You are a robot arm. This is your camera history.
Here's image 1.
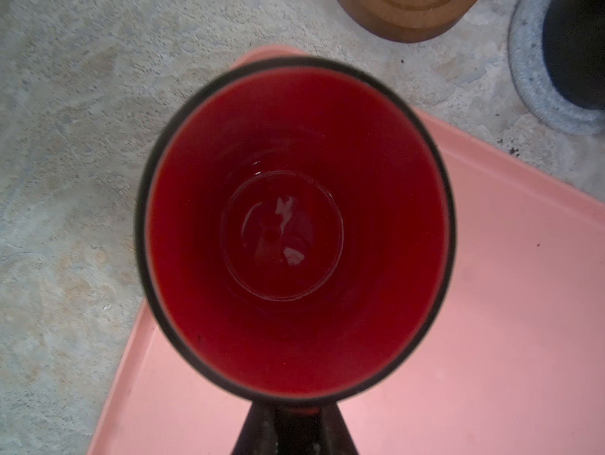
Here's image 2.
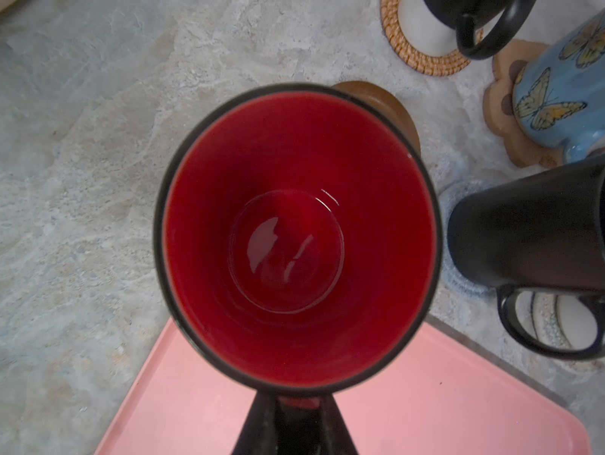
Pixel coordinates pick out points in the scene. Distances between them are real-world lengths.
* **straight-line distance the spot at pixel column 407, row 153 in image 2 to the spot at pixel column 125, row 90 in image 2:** 8.5 inches
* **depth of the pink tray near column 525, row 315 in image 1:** 7.1 inches
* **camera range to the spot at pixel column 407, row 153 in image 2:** 3.3 inches
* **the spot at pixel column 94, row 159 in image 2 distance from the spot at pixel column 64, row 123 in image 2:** 1.2 inches
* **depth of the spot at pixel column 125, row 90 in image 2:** 7.5 inches
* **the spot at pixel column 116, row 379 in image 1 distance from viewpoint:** 5.0 inches
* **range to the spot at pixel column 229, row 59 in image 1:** 6.1 inches
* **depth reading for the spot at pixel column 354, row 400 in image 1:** 6.3 inches
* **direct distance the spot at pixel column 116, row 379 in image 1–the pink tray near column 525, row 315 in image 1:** 10.1 inches
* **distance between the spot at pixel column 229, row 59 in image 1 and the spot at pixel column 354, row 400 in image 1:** 8.4 inches
